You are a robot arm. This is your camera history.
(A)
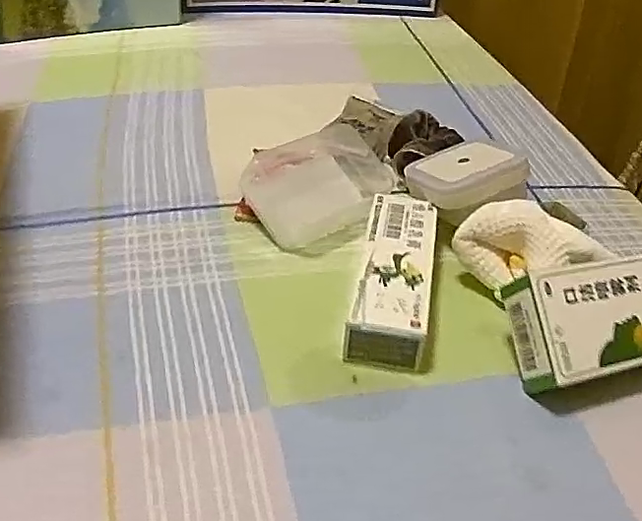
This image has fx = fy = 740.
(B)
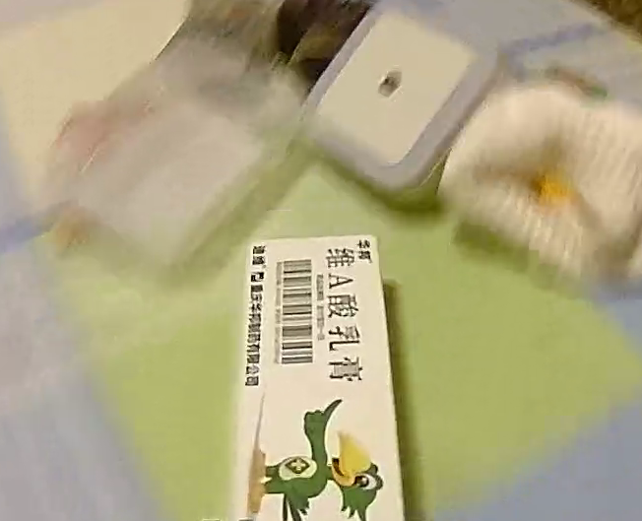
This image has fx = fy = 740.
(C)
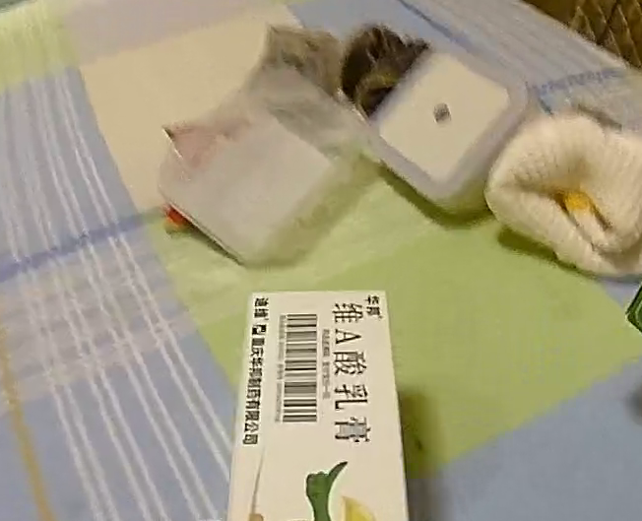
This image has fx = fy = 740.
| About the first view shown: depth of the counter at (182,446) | 31.6 cm |
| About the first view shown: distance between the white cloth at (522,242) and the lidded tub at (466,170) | 6.3 cm |
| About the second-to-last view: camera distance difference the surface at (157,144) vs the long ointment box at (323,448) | 14.1 cm |
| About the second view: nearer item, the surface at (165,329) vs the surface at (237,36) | the surface at (165,329) |
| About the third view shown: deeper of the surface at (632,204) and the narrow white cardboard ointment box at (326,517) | the surface at (632,204) |
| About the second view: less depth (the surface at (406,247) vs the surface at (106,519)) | the surface at (106,519) |
